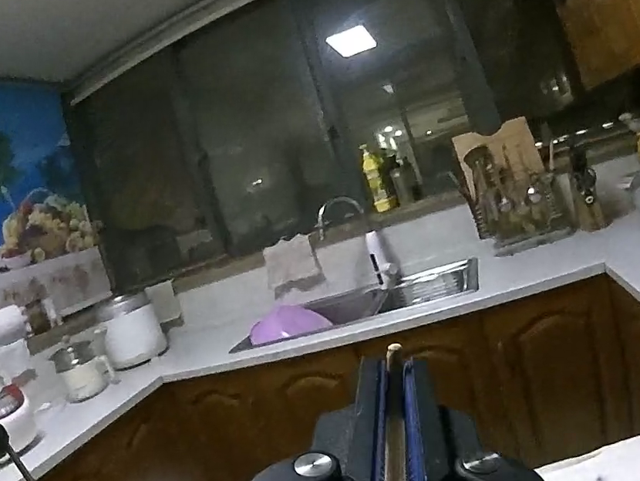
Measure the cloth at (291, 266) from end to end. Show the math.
Actual span ~ 19.1 cm
Endpoints: (282, 240), (298, 286)
Span in pixels = sqrt((298 - 282)**2 + (286 - 240)**2) = 49 px
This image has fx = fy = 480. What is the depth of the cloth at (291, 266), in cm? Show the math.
Depth = focal length * actual span / span in pixels = 480 * 19.1 / 49 = 187.1 cm
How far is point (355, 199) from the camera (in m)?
1.925
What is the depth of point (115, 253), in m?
2.207
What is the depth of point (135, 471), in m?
1.173
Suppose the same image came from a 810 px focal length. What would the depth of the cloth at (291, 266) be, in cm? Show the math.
Depth = focal length * actual span / span in pixels = 810 * 19.1 / 49 = 315.7 cm
